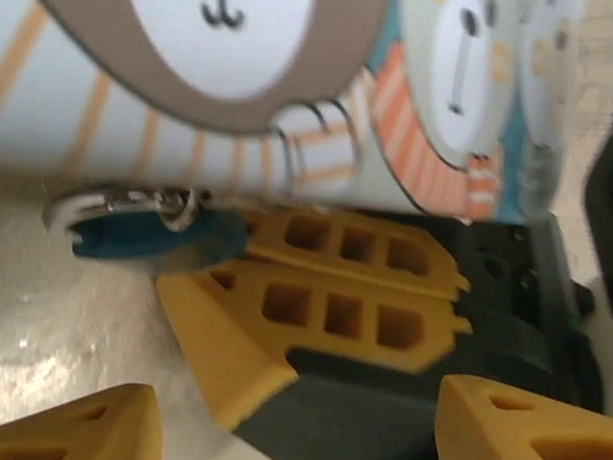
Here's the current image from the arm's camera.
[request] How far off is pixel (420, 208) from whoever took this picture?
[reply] approx. 3 inches
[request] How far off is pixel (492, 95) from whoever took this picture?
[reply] approx. 3 inches
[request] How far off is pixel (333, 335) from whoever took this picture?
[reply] approx. 4 inches
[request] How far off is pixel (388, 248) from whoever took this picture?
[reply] approx. 5 inches
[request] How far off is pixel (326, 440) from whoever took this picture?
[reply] approx. 5 inches
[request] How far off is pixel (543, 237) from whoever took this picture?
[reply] approx. 6 inches
